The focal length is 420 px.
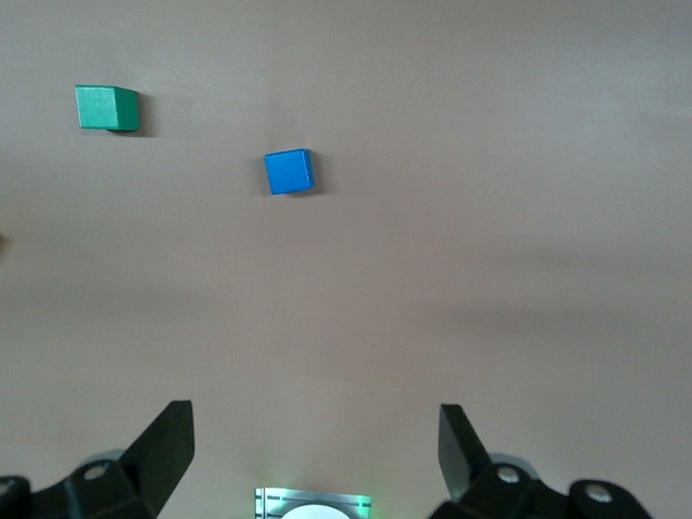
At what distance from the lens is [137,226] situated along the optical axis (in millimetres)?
585

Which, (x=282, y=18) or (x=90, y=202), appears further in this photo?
(x=90, y=202)

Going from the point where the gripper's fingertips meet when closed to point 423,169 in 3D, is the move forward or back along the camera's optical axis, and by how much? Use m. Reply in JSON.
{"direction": "forward", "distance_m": 0.384}

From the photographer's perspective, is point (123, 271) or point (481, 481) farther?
point (123, 271)

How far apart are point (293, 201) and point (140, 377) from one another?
1.222 feet

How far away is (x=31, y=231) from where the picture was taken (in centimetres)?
59.4

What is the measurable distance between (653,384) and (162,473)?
714 mm

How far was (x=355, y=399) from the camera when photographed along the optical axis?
2.105 feet

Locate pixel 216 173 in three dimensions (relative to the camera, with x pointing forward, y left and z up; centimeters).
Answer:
(56.1, 17.7, 11.8)

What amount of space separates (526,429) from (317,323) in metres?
0.363

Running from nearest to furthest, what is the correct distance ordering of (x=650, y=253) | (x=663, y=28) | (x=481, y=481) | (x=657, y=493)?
(x=481, y=481) < (x=663, y=28) < (x=650, y=253) < (x=657, y=493)

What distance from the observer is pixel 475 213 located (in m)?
0.560

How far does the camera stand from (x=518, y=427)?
2.105 feet

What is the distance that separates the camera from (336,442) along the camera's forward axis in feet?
2.177

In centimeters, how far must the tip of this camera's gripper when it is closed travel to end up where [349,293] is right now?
43.3

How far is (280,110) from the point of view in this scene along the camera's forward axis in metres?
0.536

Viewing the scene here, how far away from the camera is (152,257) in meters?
0.596

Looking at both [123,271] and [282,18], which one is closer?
[282,18]

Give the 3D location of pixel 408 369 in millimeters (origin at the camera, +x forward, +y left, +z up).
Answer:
(624, -89, -161)

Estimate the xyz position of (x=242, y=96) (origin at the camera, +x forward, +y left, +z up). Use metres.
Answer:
(0.534, 0.136, 0.211)

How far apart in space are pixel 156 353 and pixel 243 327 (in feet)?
0.481

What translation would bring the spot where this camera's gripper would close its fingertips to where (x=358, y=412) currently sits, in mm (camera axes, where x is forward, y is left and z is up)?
(483, -26, -175)

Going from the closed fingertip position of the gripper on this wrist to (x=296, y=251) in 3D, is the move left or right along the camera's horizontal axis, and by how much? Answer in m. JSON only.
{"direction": "left", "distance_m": 0.061}

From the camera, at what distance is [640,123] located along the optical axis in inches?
20.53

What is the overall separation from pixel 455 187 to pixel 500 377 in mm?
292

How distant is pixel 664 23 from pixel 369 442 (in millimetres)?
685

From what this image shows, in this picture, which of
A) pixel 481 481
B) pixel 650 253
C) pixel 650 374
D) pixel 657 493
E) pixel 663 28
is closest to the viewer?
pixel 481 481
